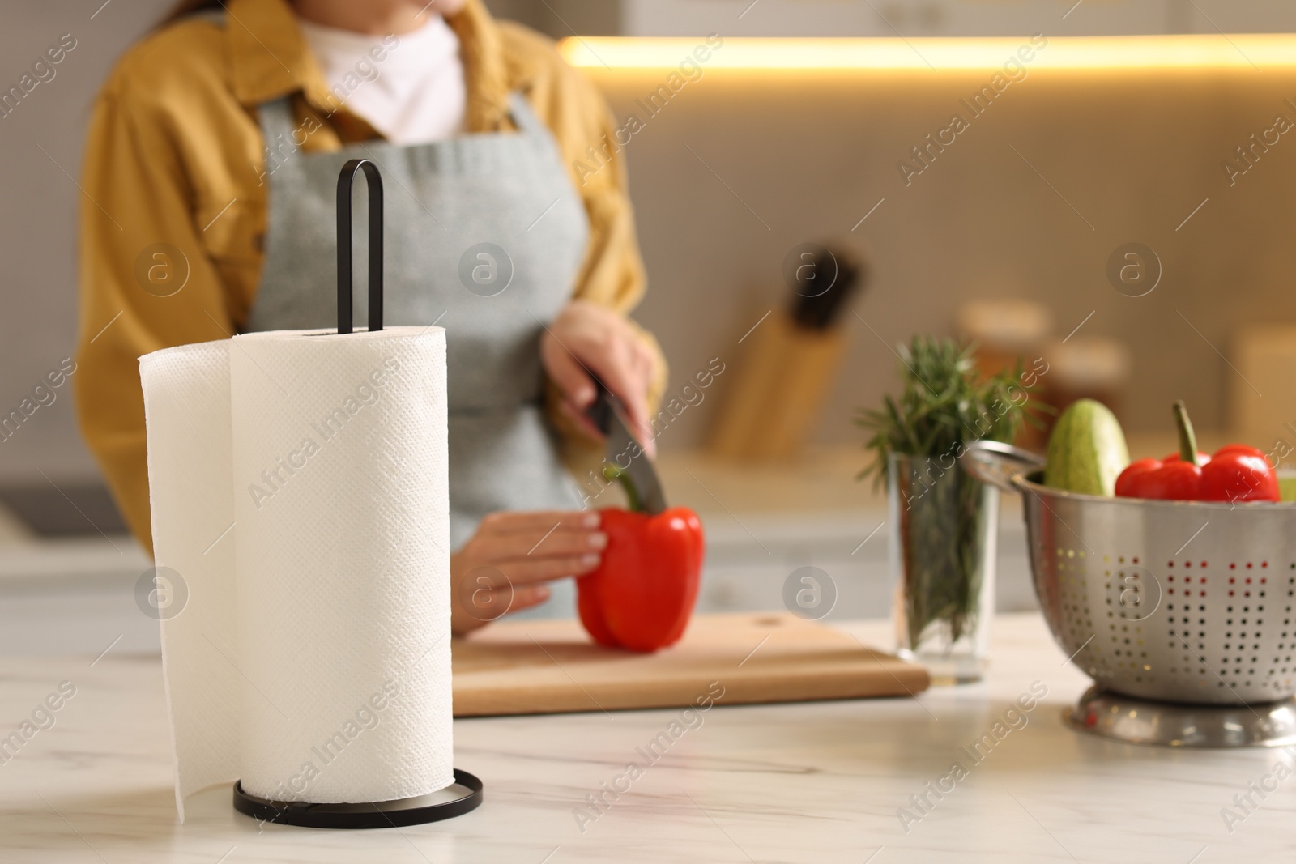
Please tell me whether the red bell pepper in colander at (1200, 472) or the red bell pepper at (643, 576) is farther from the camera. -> the red bell pepper
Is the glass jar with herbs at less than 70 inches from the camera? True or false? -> true
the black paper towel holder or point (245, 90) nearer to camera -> the black paper towel holder
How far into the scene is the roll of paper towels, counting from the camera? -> ~38.5 inches
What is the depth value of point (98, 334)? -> ~59.0 inches
